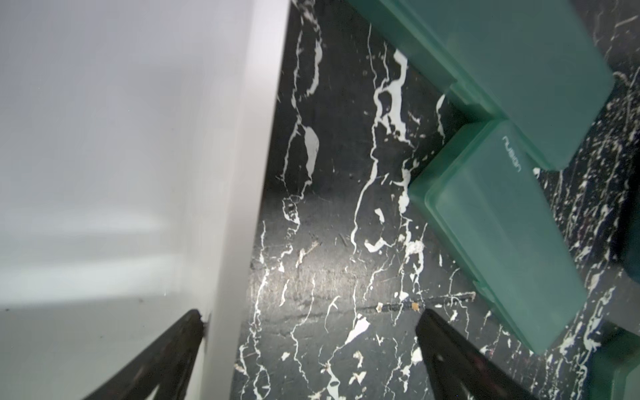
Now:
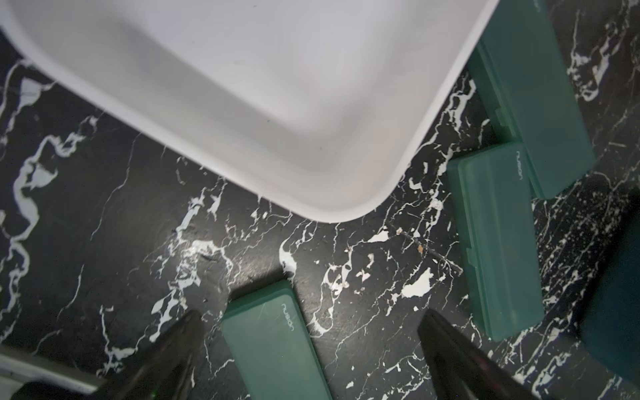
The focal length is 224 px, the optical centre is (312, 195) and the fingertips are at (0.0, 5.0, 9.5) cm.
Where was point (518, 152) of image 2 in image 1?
[505, 137]
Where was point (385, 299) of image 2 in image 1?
[396, 379]
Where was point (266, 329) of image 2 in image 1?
out of view
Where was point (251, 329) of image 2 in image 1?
out of view
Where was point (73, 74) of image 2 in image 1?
out of view
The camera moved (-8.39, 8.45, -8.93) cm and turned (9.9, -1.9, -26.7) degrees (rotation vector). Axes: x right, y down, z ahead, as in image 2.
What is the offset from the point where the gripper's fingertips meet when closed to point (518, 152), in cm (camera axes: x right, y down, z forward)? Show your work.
Match in image 1: (505, 137)
Lens distortion: small
With the camera's turn undone = (505, 137) rotated by (-9.9, 1.9, 26.7) degrees = (516, 271)
Disparity in y = 271 - 152 = 119 px
Pixels from centre = 271 - 195 = 76 px
Depth = (focal length * move down - pixels from centre * move ahead) / disparity = (224 * 8.45 - 76 * (-8.93)) / 119 = (1892.8 - (-678.68)) / 119 = 2571.48 / 119 = 21.6 cm
Right of the camera: about 19.9 cm
Down from the camera: about -3.9 cm
Offset = (right, down, depth) - fingertips = (19.9, -3.9, 21.6) - (0.0, 5.0, 9.5) = (19.9, -8.9, 12.1) cm
Would the fingertips close on that exact spot? no
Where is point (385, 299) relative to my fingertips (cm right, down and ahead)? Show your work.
Match in image 1: (396, 379)
Lens distortion: small
With the camera's turn undone = (396, 379) rotated by (-9.9, 1.9, 26.7) degrees = (301, 482)
Disparity in y = 482 - 299 = 183 px
Pixels from centre = 482 - 195 = 287 px
Depth = (focal length * move down - pixels from centre * move ahead) / disparity = (224 * 8.45 - 287 * (-8.93)) / 183 = (1892.8 - (-2562.91)) / 183 = 4455.71 / 183 = 24.3 cm
Right of the camera: about 8.0 cm
Down from the camera: about 10.7 cm
Offset = (right, down, depth) - fingertips = (8.0, 10.7, 24.3) - (0.0, 5.0, 9.5) = (8.0, 5.7, 14.8) cm
Would the fingertips close on that exact spot? no
